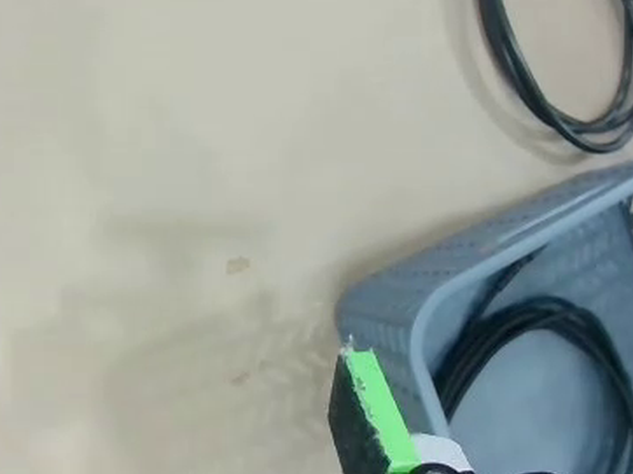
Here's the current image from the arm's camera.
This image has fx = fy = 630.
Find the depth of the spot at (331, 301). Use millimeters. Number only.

336

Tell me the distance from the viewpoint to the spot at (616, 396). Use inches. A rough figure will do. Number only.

15

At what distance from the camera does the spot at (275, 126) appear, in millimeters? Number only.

329

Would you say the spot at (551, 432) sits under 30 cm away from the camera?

no

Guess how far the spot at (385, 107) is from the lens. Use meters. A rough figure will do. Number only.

0.35

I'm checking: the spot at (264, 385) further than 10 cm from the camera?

yes

